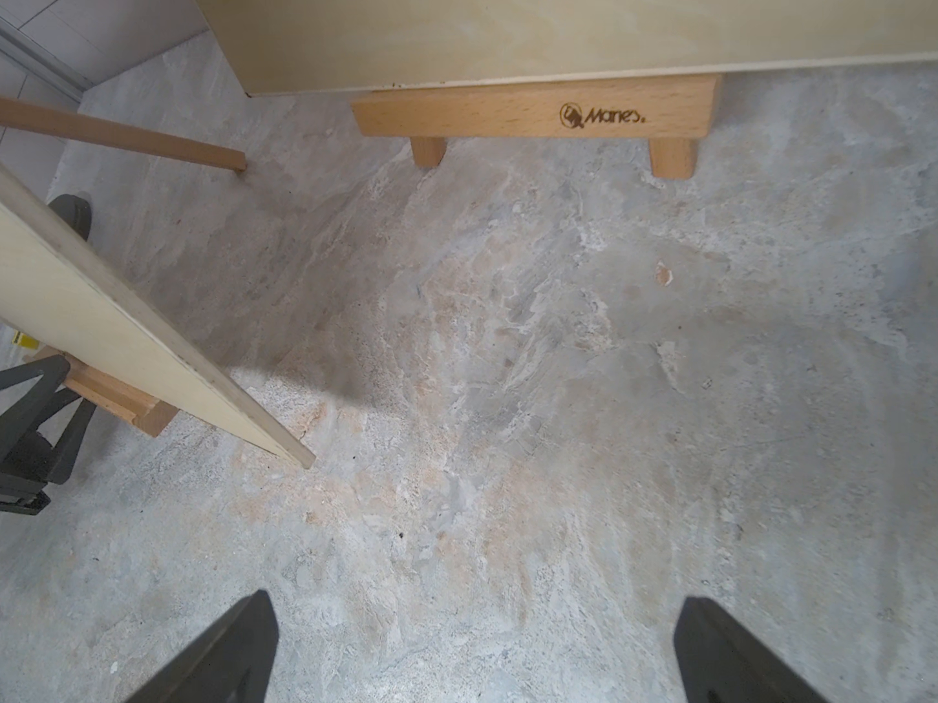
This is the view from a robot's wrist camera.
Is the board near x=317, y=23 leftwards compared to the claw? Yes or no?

yes

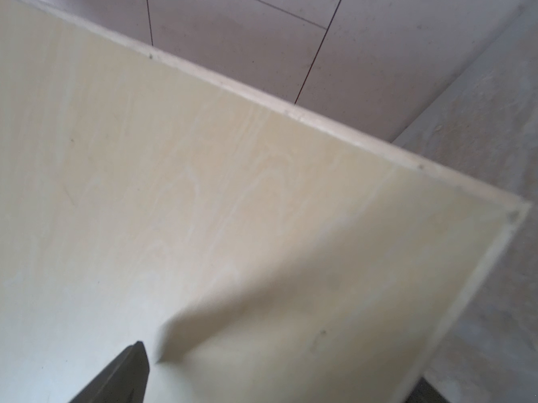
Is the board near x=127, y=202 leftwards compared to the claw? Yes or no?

yes

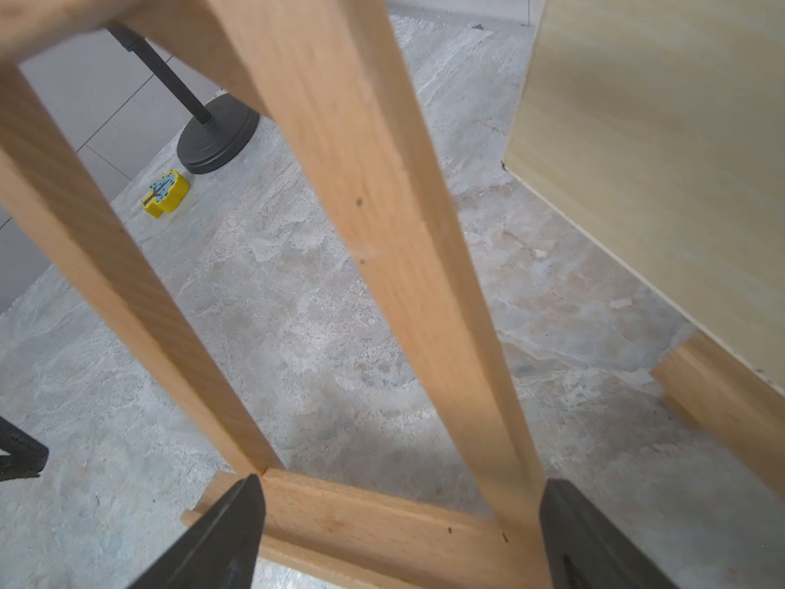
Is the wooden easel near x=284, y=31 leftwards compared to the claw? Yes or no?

yes

